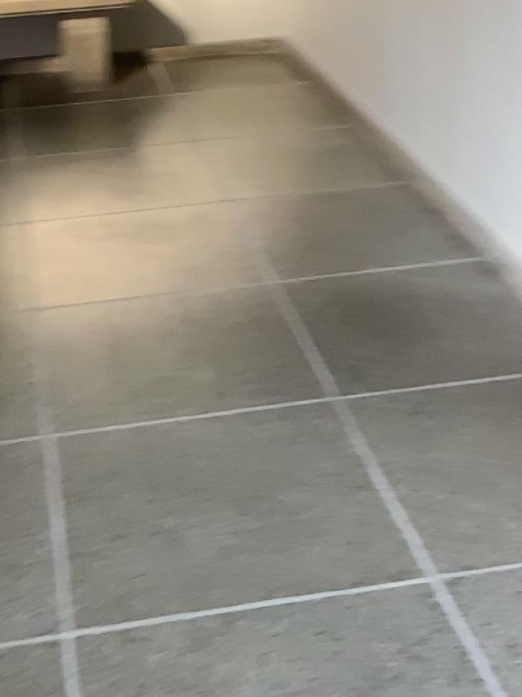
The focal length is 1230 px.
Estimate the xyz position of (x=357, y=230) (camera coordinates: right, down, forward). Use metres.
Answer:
(0.30, -0.37, 3.89)

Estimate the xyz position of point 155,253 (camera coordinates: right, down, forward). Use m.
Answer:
(-0.32, -0.29, 3.78)

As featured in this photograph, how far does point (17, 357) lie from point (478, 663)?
1515 millimetres

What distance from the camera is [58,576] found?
243 cm

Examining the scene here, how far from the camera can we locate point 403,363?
3.14 meters

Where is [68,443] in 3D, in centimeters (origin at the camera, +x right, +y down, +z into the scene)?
(-44, 22, 284)

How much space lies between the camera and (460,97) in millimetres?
3709

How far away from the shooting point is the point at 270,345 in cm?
323

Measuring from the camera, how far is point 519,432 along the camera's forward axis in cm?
285

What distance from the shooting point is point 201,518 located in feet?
8.47

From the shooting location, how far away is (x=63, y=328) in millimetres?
3357

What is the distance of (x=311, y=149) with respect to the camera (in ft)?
15.1

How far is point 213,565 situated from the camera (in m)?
2.45
